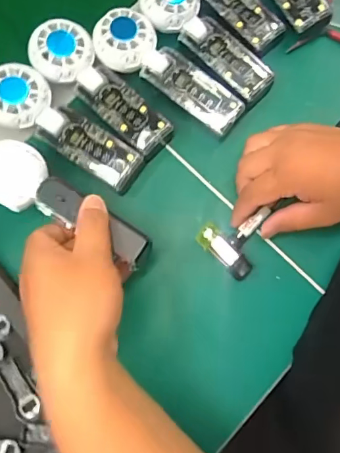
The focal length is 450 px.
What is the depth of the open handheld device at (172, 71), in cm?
46.3
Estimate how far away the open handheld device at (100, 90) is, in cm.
45.9
